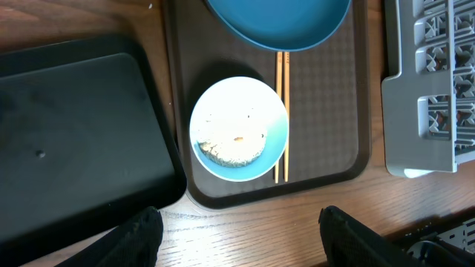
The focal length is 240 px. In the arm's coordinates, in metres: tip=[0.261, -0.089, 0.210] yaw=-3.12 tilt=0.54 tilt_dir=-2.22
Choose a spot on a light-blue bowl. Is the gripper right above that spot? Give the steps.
Light-blue bowl: at (238, 93)
Where the gripper would land: (179, 155)
Gap right in the image ≈ 0.069 m
Gap up in the image ≈ 0.075 m
Image right, in the arm's axes = (cos(yaw), sin(yaw)) = (cos(-3.12), sin(-3.12)) = (-1.000, -0.022)
Image up, in the arm's axes = (-sin(yaw), cos(yaw)) = (0.022, -1.000)
Move = gap right × image right + gap up × image up = 0.069 × (-1.000, -0.022) + 0.075 × (0.022, -1.000) = (-0.067, -0.077) m
New position = tip + move = (0.261, -0.089) + (-0.067, -0.077) = (0.194, -0.166) m
Length of the move = √((-0.067)² + (-0.077)²) = 0.102 m
Lined up (within 0.02 m)? 0.102 ≥ 0.02, so no
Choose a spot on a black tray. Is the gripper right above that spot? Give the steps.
Black tray: at (91, 167)
Where the gripper would land: (179, 155)
Gap right in the image ≈ -0.095 m
Gap up in the image ≈ -0.014 m
Image right, in the arm's axes = (cos(yaw), sin(yaw)) = (cos(-3.12), sin(-3.12)) = (-1.000, -0.022)
Image up, in the arm's axes = (-sin(yaw), cos(yaw)) = (0.022, -1.000)
Move = gap right × image right + gap up × image up = -0.095 × (-1.000, -0.022) + (-0.014) × (0.022, -1.000) = (0.095, 0.016) m
New position = tip + move = (0.261, -0.089) + (0.095, 0.016) = (0.356, -0.073) m
Length of the move = √(0.095² + 0.016²) = 0.096 m
Lined up (within 0.02 m)? 0.096 ≥ 0.02, so no
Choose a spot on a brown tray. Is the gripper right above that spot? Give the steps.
Brown tray: at (211, 55)
Where the gripper would land: (179, 155)
Gap right in the image ≈ 0.043 m
Gap up in the image ≈ 0.124 m
Image right, in the arm's axes = (cos(yaw), sin(yaw)) = (cos(-3.12), sin(-3.12)) = (-1.000, -0.022)
Image up, in the arm's axes = (-sin(yaw), cos(yaw)) = (0.022, -1.000)
Move = gap right × image right + gap up × image up = 0.043 × (-1.000, -0.022) + 0.124 × (0.022, -1.000) = (-0.040, -0.125) m
New position = tip + move = (0.261, -0.089) + (-0.040, -0.125) = (0.221, -0.214) m
Length of the move = √((-0.040)² + (-0.125)²) = 0.131 m
Lined up (within 0.02 m)? 0.131 ≥ 0.02, so no
